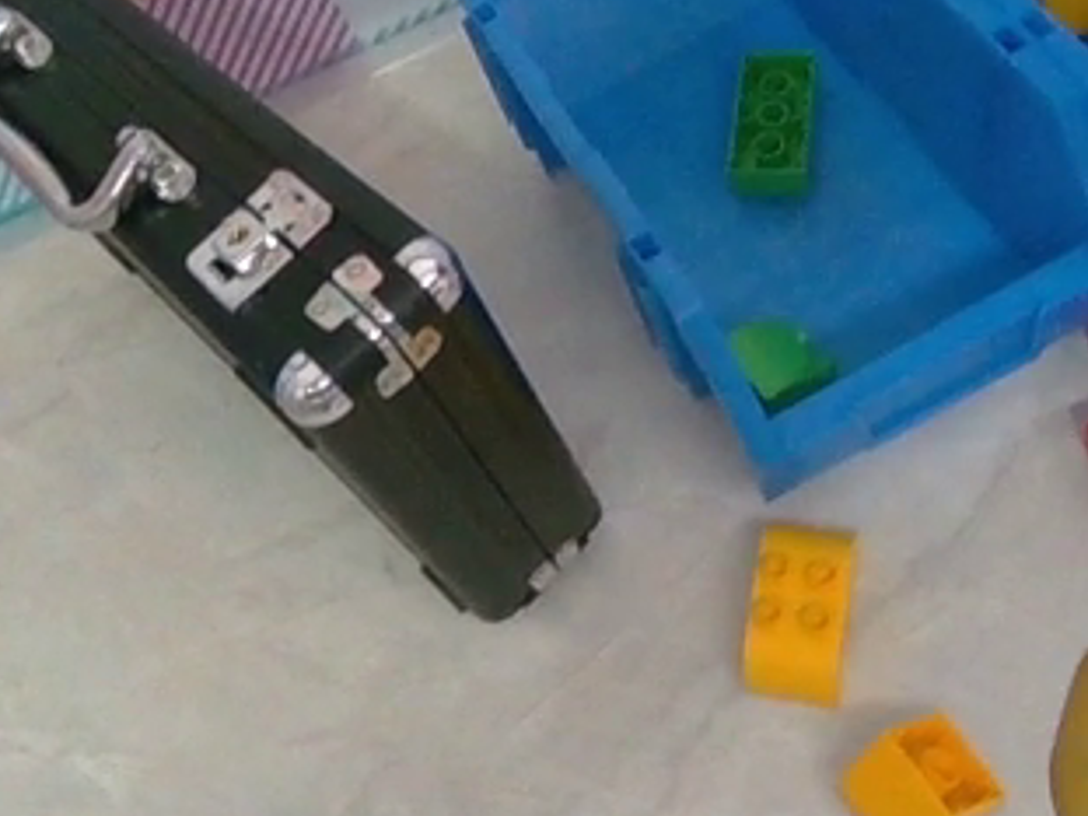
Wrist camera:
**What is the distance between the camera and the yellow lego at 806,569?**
around 48.6 cm

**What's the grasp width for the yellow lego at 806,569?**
around 3.2 cm

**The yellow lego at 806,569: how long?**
around 5.8 cm

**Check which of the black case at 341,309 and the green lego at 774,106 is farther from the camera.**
the green lego

